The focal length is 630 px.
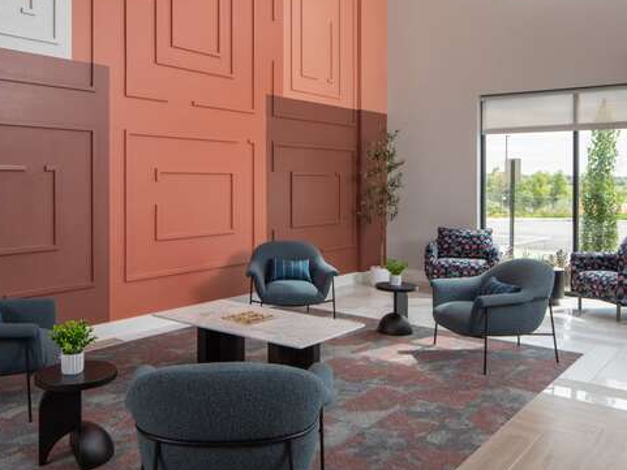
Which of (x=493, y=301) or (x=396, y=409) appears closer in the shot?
(x=396, y=409)

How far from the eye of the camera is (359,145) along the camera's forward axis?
8816mm

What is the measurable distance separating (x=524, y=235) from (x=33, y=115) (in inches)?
239

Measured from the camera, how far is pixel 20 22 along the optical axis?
4.80 metres

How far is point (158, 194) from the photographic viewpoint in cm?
600

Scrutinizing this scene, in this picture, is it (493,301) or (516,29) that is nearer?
(493,301)

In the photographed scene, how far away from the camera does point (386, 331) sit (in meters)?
5.94

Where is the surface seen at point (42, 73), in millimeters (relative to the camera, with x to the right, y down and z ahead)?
(-2156, -1286, 4959)

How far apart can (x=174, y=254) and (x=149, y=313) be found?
628 mm

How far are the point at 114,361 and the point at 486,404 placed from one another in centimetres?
281

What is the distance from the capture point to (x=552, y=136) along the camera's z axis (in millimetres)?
8002

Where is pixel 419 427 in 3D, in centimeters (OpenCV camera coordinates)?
(61, 112, 369)

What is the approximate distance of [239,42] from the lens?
6.75 metres

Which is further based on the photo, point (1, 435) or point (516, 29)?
point (516, 29)

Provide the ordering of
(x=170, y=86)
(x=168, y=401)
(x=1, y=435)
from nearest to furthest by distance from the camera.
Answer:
(x=168, y=401)
(x=1, y=435)
(x=170, y=86)

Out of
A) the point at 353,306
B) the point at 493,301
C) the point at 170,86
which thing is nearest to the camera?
the point at 493,301

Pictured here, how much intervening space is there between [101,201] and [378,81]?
16.2ft

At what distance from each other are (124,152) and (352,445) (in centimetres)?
349

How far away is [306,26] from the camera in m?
7.79

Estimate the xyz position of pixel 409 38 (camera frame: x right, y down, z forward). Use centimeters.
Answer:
(134, -275, 890)

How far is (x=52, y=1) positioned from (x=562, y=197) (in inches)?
242

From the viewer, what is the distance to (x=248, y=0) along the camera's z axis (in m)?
6.85

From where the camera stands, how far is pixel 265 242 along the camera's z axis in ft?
23.1
